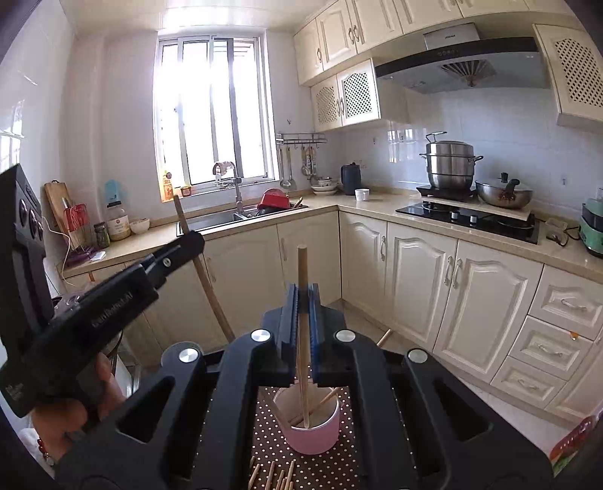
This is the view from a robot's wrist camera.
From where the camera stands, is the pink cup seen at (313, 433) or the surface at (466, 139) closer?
pink cup seen at (313, 433)

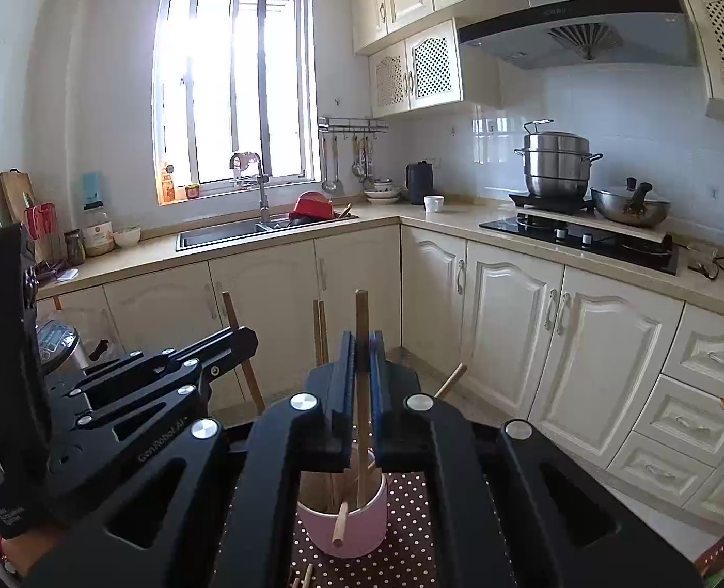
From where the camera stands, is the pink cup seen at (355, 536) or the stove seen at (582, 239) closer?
pink cup

